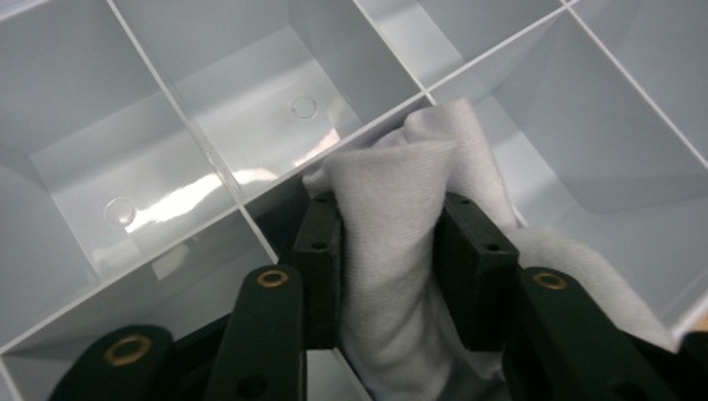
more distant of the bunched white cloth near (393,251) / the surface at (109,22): the surface at (109,22)
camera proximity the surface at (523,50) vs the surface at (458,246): the surface at (458,246)
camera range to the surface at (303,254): 7.2 cm
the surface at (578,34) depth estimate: 19.0 cm
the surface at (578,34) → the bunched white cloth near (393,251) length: 18.2 cm
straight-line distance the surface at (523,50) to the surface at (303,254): 19.6 cm
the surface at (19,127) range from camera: 18.6 cm
